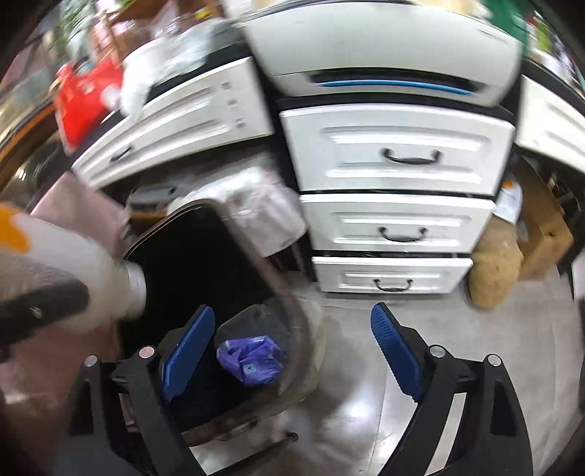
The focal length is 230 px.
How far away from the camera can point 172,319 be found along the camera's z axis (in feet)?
1.20

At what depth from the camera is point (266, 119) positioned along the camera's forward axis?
0.34 m

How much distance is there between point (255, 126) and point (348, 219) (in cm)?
26.5

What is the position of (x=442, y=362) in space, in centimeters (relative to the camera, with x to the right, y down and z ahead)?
(5.5, 4.2, 6.1)

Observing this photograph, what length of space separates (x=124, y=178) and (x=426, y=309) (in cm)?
104.0

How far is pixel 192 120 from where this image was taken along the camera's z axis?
0.34 m

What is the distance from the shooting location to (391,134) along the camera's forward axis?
0.32 meters

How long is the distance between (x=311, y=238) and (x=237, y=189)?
0.21 meters

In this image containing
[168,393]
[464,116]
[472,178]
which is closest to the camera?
[168,393]

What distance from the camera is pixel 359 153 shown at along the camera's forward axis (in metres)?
0.36

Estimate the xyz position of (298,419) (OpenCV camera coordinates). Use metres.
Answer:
(0.016, 0.506, 0.515)

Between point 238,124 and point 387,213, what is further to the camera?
point 387,213

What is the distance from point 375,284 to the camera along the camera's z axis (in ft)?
1.99

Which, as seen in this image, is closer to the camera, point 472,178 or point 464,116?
point 464,116

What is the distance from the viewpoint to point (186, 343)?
80 millimetres

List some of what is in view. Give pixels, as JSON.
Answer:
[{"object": "bottle", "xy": [73, 271]}]

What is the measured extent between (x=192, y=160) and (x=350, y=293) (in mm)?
722

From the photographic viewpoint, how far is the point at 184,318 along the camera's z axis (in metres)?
0.41
